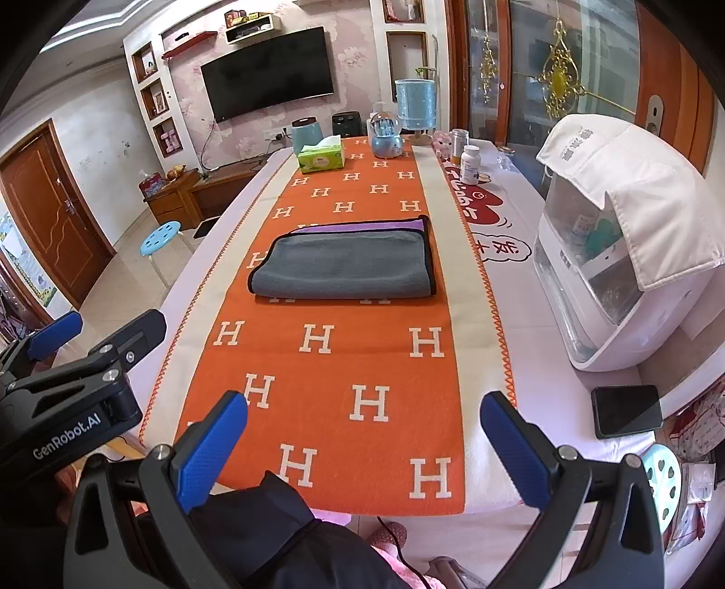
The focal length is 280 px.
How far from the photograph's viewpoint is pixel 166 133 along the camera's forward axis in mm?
1797

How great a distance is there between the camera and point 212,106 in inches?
66.63

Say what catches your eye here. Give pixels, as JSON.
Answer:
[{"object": "black phone", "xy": [628, 410]}, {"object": "white appliance", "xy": [607, 245]}]

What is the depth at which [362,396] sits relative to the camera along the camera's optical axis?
0.324 metres

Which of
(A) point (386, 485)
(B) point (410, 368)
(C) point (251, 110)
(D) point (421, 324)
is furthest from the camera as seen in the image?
(C) point (251, 110)

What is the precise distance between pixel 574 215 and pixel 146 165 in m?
3.663

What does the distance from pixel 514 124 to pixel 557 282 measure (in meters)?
0.712

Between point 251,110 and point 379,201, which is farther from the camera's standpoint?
point 251,110

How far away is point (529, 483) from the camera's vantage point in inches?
2.57

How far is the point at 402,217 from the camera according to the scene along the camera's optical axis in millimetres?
556

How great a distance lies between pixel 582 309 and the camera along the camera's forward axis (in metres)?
0.256

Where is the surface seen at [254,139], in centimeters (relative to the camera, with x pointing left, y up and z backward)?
(100.2, 158.2, -205.4)

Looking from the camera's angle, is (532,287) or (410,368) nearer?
(410,368)

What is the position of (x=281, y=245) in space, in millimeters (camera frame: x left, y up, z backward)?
(160, 127, -511)

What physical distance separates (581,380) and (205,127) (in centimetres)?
302.9

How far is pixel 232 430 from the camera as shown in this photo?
0.096 m

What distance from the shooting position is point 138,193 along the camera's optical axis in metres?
2.557

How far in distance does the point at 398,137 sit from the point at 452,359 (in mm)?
735
